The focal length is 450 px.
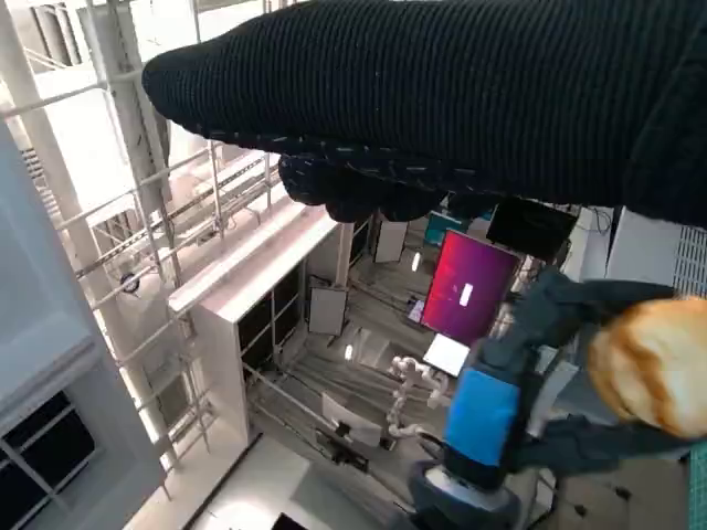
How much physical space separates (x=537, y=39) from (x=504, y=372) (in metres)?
0.177

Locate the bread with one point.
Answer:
(651, 363)

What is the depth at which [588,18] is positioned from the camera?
0.123m

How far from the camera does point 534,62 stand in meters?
0.130

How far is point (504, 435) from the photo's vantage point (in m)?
0.255

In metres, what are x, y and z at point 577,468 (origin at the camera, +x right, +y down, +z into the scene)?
(0.122, 0.112, 0.240)

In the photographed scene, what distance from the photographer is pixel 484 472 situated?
0.262 metres

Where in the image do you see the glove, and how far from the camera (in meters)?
(443, 99), 0.140 meters

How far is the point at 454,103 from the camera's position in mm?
140

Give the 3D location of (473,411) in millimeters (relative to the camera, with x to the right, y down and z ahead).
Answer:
(71, 86, 259)

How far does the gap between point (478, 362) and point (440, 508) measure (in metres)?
0.105

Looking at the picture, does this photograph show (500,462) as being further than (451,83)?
Yes

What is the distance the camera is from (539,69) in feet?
0.426

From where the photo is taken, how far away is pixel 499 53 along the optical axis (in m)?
0.133

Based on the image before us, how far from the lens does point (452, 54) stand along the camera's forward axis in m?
0.138

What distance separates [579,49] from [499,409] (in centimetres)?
19.3

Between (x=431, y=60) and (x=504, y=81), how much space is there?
0.024 m
